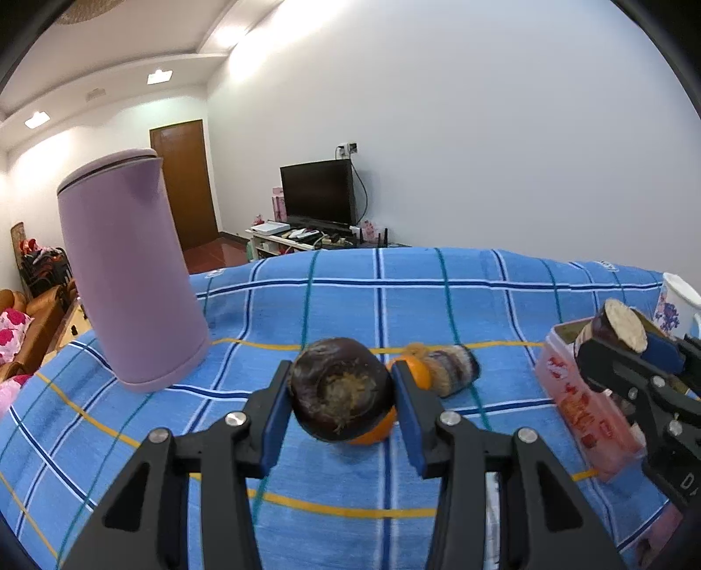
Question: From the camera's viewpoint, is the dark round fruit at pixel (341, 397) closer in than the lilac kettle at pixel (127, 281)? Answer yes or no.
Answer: yes

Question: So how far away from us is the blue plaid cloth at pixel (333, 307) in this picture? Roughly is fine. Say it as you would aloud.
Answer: eleven inches

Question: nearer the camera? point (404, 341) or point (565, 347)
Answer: point (565, 347)

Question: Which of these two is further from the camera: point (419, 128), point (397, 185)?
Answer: point (397, 185)

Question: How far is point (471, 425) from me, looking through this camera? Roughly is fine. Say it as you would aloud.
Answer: three inches

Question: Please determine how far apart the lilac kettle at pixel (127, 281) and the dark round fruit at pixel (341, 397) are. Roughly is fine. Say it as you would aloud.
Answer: eight inches

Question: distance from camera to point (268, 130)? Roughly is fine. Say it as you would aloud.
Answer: eighty-five inches

